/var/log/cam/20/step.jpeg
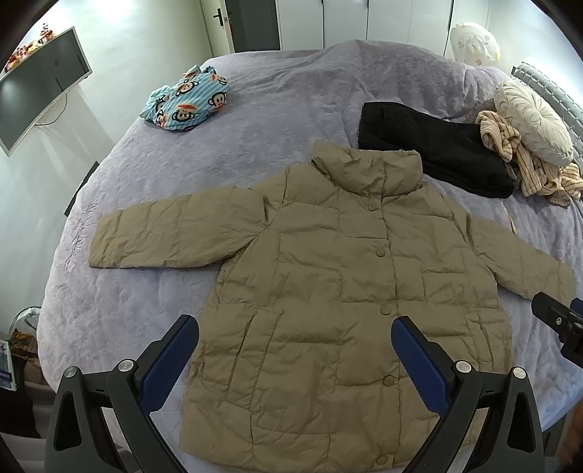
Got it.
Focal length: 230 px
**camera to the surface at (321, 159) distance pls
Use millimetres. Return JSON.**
{"result_mm": 448}

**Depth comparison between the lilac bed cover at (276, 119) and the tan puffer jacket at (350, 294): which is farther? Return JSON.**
{"result": "lilac bed cover"}

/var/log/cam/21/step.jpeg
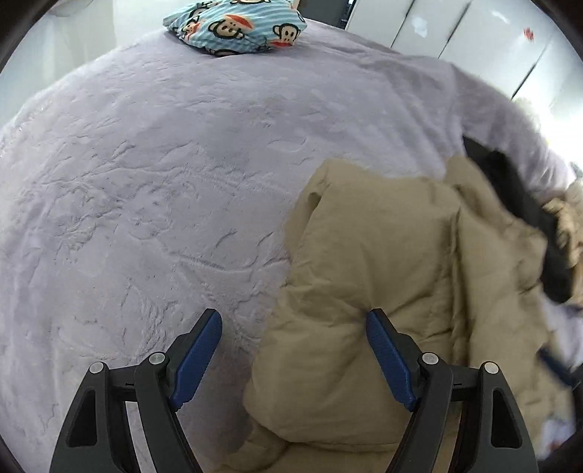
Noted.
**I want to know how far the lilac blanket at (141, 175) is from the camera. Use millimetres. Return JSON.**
{"result_mm": 151}

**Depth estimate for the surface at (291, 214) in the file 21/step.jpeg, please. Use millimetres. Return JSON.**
{"result_mm": 154}

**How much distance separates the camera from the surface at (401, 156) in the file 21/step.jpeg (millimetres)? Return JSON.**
{"result_mm": 270}

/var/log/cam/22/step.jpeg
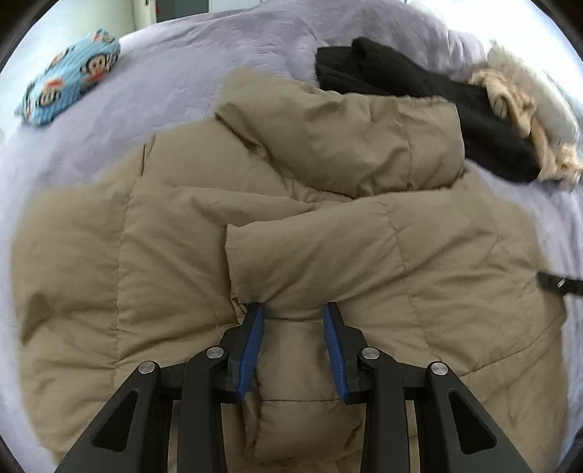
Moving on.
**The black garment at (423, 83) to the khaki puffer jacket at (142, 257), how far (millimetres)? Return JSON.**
{"result_mm": 421}

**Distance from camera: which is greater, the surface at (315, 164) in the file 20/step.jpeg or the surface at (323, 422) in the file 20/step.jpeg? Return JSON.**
{"result": "surface at (315, 164) in the file 20/step.jpeg"}

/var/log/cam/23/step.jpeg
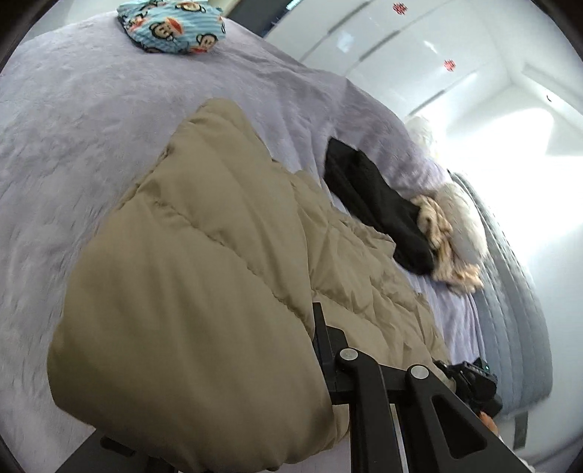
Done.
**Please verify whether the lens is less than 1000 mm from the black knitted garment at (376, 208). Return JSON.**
{"result": true}

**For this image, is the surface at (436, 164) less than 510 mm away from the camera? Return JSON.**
{"result": false}

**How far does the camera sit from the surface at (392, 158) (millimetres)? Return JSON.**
{"result_mm": 836}

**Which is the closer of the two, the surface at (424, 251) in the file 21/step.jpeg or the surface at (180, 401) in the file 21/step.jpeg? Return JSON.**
{"result": "surface at (180, 401) in the file 21/step.jpeg"}

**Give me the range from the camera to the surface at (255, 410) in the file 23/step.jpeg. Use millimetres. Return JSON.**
{"result_mm": 51}

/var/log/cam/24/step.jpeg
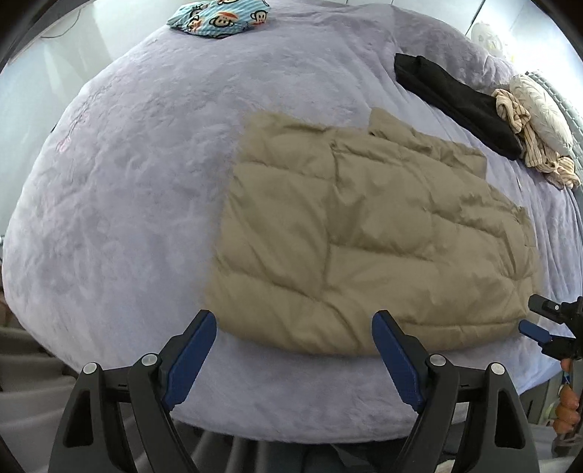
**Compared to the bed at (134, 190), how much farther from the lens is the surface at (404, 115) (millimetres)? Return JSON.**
{"result_mm": 148}

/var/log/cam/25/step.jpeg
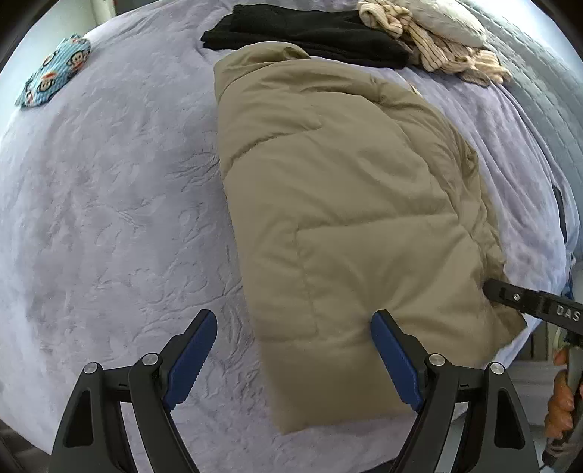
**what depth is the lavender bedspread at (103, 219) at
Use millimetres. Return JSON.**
{"result_mm": 199}

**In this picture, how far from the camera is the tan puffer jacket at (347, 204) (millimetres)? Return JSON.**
{"result_mm": 128}

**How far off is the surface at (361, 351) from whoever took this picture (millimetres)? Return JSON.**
{"result_mm": 109}

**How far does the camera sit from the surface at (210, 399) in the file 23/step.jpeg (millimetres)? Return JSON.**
{"result_mm": 48}

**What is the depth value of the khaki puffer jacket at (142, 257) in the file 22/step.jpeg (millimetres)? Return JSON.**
{"result_mm": 91}

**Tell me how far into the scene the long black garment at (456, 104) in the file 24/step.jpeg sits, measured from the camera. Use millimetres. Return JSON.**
{"result_mm": 457}

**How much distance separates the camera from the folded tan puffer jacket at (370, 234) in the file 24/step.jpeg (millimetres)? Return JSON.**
{"result_mm": 222}

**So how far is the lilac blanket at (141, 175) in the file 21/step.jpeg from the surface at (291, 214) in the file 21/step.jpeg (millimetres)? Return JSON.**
{"result_mm": 125}

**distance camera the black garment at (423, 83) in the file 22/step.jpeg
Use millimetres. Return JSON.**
{"result_mm": 265}

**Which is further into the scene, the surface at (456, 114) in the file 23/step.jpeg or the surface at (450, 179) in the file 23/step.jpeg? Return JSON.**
{"result": "surface at (456, 114) in the file 23/step.jpeg"}

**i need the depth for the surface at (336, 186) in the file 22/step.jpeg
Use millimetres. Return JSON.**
{"result_mm": 152}

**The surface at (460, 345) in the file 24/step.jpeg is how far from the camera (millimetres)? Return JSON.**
{"result_mm": 197}

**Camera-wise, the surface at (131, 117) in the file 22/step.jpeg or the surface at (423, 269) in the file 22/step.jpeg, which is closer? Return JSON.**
{"result": "surface at (423, 269) in the file 22/step.jpeg"}

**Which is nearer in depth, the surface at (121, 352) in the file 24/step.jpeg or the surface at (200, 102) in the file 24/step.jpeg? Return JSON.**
{"result": "surface at (121, 352) in the file 24/step.jpeg"}

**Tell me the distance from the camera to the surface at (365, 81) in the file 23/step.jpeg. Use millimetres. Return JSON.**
{"result_mm": 1704}

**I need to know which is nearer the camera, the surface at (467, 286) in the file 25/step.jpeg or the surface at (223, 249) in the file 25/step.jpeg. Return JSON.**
{"result": "surface at (467, 286) in the file 25/step.jpeg"}

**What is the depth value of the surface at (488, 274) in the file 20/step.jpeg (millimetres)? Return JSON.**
{"result_mm": 318}

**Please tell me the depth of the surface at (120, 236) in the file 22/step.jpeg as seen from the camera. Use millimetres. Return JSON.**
{"result_mm": 92}

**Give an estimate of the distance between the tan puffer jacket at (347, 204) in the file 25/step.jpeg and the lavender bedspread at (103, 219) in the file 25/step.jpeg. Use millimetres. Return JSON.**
{"result_mm": 257}

